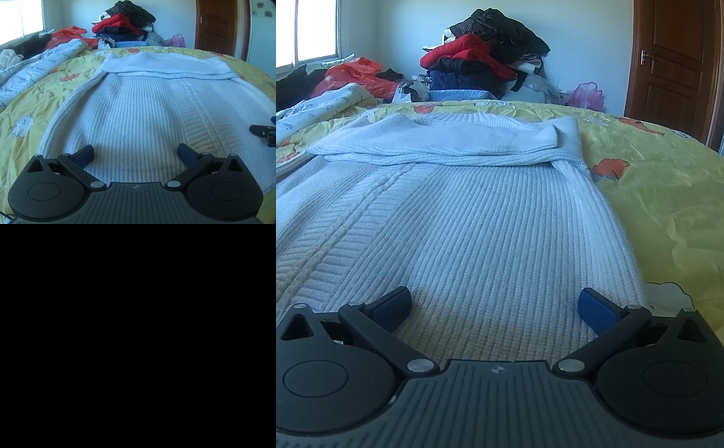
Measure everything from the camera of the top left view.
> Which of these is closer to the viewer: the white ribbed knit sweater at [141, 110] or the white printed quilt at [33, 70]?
white ribbed knit sweater
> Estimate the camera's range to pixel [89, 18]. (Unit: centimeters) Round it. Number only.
191
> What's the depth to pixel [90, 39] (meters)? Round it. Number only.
0.83
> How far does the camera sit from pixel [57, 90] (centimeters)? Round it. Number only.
28
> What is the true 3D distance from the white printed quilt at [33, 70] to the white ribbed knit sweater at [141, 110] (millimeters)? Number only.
445
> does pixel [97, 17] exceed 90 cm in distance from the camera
Yes.
